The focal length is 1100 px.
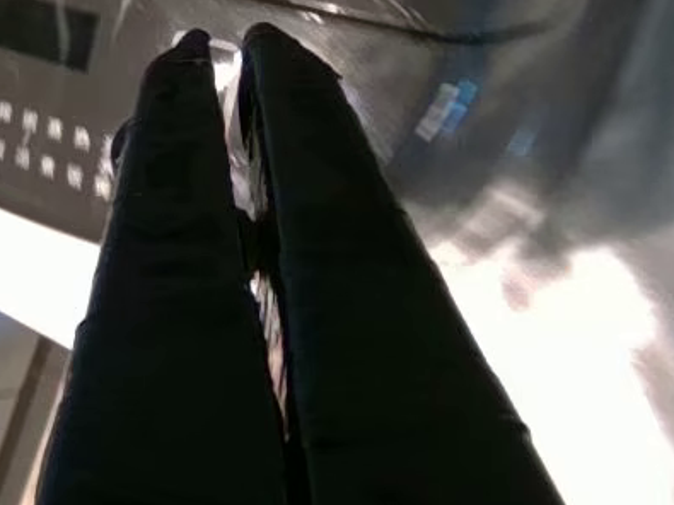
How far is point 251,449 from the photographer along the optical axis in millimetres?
78

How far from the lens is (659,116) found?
39.7cm

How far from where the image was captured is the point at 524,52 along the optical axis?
259 mm

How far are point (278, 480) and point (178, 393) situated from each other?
0.011 metres

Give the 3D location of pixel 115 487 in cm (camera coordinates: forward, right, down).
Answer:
(7.4, -1.5, 1.6)

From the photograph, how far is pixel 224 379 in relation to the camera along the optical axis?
3.26 inches

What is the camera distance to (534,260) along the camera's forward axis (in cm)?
41.7

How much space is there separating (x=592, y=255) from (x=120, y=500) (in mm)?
352

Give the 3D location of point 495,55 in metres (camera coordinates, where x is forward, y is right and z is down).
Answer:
(0.245, 0.034, -0.043)

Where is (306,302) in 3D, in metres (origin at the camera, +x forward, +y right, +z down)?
(0.091, -0.003, 0.004)

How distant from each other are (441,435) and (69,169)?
0.223 meters

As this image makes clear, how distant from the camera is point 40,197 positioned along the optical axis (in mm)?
292

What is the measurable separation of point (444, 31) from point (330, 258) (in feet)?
0.500

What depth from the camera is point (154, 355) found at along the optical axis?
0.277 feet

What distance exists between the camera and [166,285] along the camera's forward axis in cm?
9.1

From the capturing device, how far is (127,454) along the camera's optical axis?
7.6 cm
